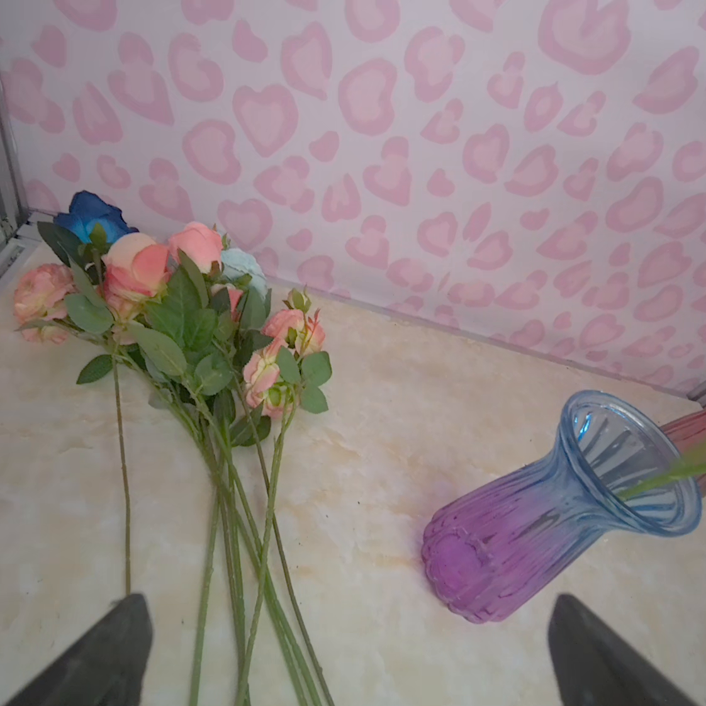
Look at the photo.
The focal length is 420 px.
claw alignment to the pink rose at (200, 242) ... 6 in to the left; 0 in up
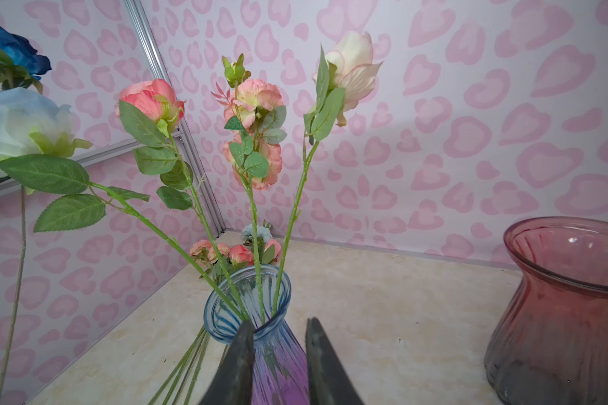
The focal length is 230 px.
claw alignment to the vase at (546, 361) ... 11 in to the right; 6 in down
